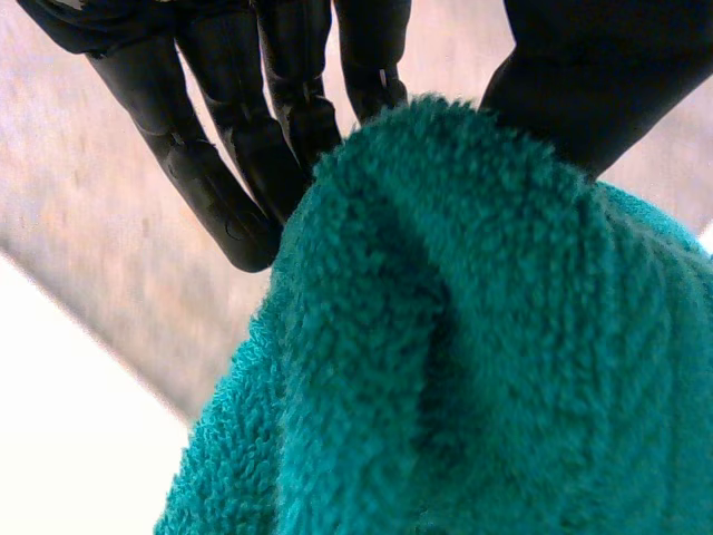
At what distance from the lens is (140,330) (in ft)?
1.546

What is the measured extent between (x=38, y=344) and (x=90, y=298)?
76 mm

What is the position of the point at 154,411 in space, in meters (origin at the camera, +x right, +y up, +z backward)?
(-0.217, -0.150, -0.464)

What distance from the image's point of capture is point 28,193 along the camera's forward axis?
0.477m

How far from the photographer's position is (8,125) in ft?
1.573

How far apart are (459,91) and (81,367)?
1.647 feet

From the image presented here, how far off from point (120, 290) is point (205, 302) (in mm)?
94

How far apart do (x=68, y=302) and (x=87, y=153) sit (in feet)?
0.543

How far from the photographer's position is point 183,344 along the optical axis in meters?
0.470

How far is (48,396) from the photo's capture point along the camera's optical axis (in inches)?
18.40

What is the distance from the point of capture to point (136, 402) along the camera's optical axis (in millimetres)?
465

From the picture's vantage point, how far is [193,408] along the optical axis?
1.525 feet

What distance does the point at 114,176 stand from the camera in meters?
0.477

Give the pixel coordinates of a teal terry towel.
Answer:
(479, 334)

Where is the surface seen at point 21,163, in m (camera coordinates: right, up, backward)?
(-0.371, 0.119, -0.478)
